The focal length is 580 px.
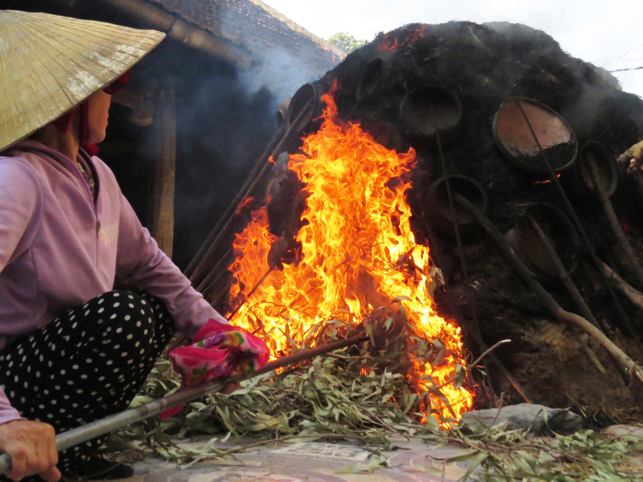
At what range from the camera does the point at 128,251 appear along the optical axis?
2346 mm

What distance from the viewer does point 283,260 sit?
5349 mm

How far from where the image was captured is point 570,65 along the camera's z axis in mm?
5573

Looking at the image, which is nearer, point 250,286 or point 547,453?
point 547,453

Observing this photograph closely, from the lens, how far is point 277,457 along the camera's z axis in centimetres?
252

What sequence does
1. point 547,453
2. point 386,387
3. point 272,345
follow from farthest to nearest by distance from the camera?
point 272,345 → point 386,387 → point 547,453

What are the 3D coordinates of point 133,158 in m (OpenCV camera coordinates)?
(-2.57, -1.13, 7.85)

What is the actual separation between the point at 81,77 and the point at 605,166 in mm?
4633

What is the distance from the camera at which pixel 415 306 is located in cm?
435

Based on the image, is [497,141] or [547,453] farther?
[497,141]

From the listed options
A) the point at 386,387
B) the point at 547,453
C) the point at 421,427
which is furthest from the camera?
the point at 386,387

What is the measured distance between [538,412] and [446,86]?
284 centimetres

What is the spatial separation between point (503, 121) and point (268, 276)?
95.3 inches

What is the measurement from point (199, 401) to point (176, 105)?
4989mm

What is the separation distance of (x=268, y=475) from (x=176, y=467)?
395 mm

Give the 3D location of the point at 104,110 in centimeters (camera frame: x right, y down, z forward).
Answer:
(-77, -46, 204)

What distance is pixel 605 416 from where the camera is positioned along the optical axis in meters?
3.99

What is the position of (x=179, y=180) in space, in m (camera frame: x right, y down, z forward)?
(-1.96, -0.84, 7.95)

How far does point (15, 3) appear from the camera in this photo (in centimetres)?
513

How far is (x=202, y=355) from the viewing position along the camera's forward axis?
203 centimetres

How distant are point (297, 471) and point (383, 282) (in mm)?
2409

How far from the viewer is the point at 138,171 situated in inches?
315

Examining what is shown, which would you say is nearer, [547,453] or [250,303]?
[547,453]
